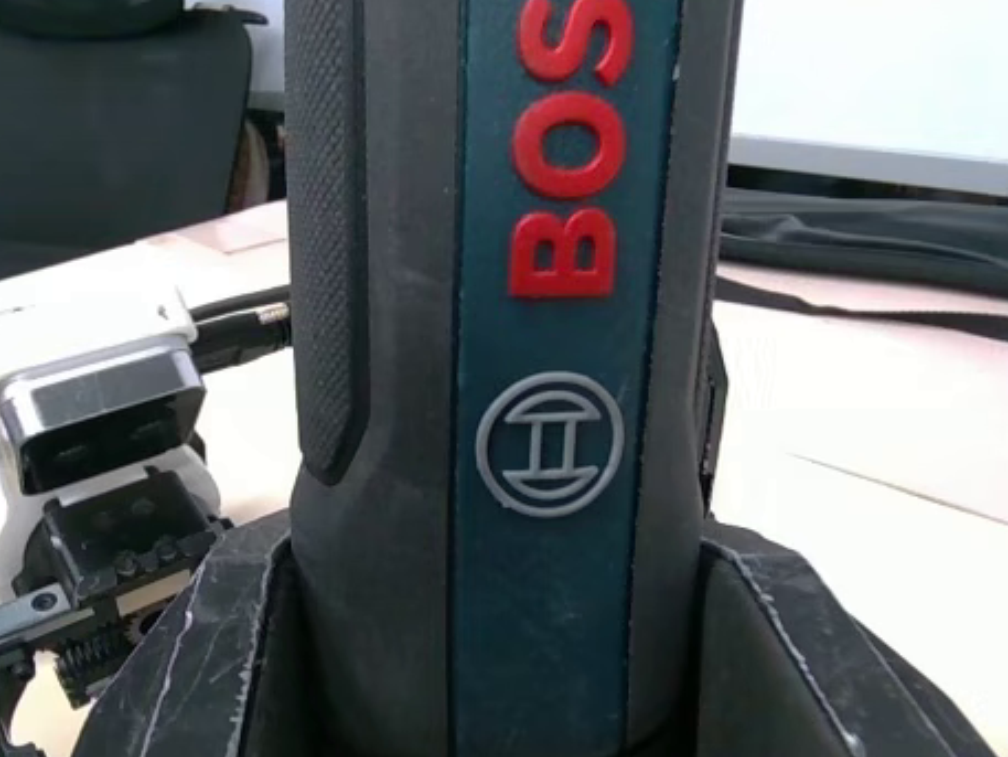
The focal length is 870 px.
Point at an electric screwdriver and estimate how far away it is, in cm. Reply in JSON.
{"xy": [508, 80], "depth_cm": 6.0}
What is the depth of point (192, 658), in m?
0.064
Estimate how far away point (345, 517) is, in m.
0.070
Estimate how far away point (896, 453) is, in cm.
36.3
